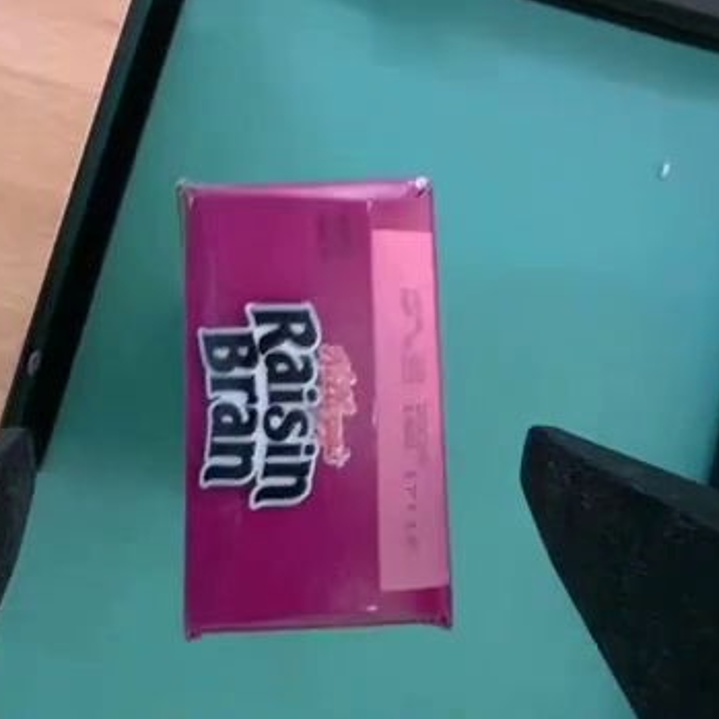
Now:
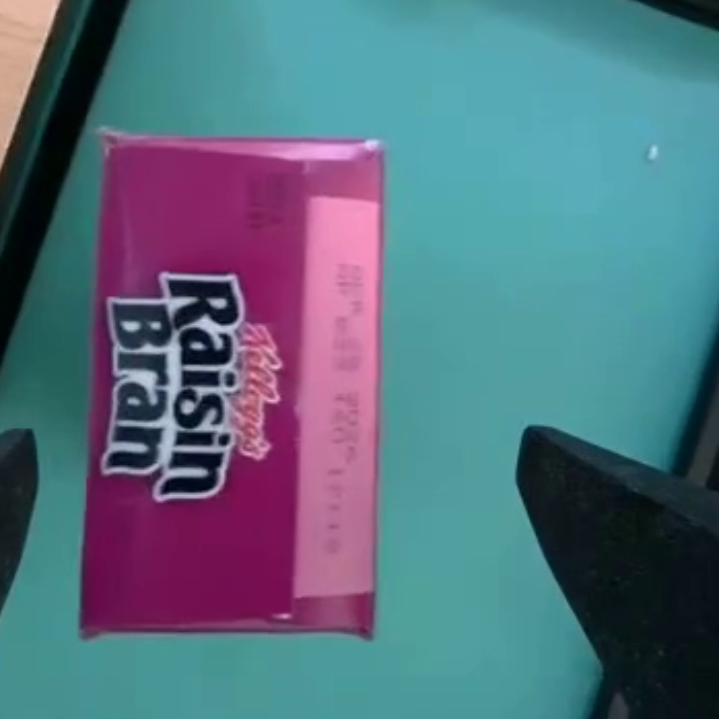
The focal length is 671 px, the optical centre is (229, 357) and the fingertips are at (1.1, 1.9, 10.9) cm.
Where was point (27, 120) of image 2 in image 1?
[83, 171]
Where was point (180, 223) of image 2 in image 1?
[259, 260]
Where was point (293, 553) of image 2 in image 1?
[377, 550]
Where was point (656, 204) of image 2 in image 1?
[672, 219]
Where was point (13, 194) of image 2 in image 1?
[68, 242]
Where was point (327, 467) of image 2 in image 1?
[402, 470]
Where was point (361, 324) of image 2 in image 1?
[424, 341]
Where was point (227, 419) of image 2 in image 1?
[311, 431]
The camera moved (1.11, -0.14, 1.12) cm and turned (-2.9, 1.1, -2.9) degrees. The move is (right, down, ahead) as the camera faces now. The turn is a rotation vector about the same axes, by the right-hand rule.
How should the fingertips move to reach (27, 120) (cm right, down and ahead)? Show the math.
Same point in image 1: (83, 171)
Lens distortion: small
Corrected for the turn = (83, 171) rotated by (2.9, -1.1, 2.9) degrees = (78, 125)
Shift in x = 78 − 27 = 51 px
Pixels from centre = 78 − 229 = -151 px
Depth = (focal length × move right − pixels from centre × move ahead) / shift = (671 × 1.11 − (-151) × 1.12) / 51 = (744.81 − (-169.12)) / 51 = 913.93 / 51 = 17.9 cm
Right of the camera = (x − centre x) × depth / focal length = (27 − 229) × 17.9 / 671 = -5.4 cm
Down from the camera = (y − centre y) × depth / focal length = (120 − 357) × 17.9 / 671 = -6.3 cm
Offset = (right, down, depth) − fingertips = (-5.4, -6.3, 17.9) − (1.1, 1.9, 10.9) = (-6.5, -8.2, 7.0) cm
If I closed now, would that point be between the fingertips? no
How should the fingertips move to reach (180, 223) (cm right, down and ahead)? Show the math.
Same point in image 1: (259, 260)
Lens distortion: small
Corrected for the turn = (259, 260) rotated by (2.9, -1.1, 2.9) degrees = (252, 226)
Shift in x = 252 − 180 = 72 px
Pixels from centre = 252 − 229 = 23 px
Depth = (focal length × move right − pixels from centre × move ahead) / shift = (671 × 1.11 − 23 × 1.12) / 72 = (744.81 − 25.76) / 72 = 719.05 / 72 = 10.0 cm
Right of the camera = (x − centre x) × depth / focal length = (180 − 229) × 10.0 / 671 = -0.7 cm
Down from the camera = (y − centre y) × depth / focal length = (223 − 357) × 10.0 / 671 = -2.0 cm
Offset = (right, down, depth) − fingertips = (-0.7, -2.0, 10.0) − (1.1, 1.9, 10.9) = (-1.8, -3.9, -0.9) cm
If I closed now, would that point be between the fingertips? no
